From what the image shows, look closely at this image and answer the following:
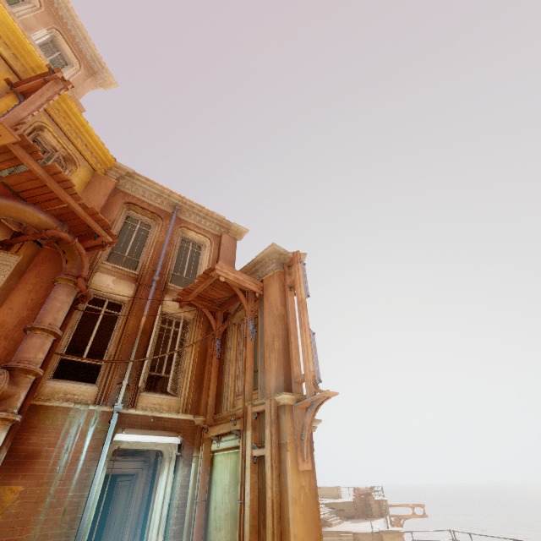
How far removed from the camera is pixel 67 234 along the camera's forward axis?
6.84 metres

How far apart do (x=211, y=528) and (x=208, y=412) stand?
2517 mm

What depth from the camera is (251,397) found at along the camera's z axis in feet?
23.1

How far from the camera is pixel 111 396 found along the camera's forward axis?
23.2 feet

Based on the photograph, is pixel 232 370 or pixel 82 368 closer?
pixel 232 370

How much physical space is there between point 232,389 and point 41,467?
182 inches

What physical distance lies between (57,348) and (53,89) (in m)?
6.83

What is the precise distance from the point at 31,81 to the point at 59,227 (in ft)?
14.0

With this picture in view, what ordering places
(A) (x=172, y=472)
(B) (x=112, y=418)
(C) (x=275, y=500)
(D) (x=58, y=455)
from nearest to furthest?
(C) (x=275, y=500)
(D) (x=58, y=455)
(B) (x=112, y=418)
(A) (x=172, y=472)

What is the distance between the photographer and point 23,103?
20.6ft

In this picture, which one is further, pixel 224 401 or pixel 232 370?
pixel 232 370

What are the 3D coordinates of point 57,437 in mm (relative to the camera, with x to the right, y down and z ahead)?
(-4741, 3708, 6008)

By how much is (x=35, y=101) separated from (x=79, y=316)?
5.63 m

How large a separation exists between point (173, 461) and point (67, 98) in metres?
11.4

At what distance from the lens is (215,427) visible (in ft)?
23.9

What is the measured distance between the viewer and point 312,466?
223 inches

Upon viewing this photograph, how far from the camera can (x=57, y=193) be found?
21.5 ft

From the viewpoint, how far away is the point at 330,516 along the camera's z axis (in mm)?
21906

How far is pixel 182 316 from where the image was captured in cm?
942

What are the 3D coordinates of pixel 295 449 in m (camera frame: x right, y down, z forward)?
(0.53, 3.77, 5.71)

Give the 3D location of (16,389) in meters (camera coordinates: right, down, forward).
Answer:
(-5.16, 2.41, 5.50)

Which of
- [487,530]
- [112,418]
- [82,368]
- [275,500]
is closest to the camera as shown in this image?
[275,500]

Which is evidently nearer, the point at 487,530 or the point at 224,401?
the point at 224,401
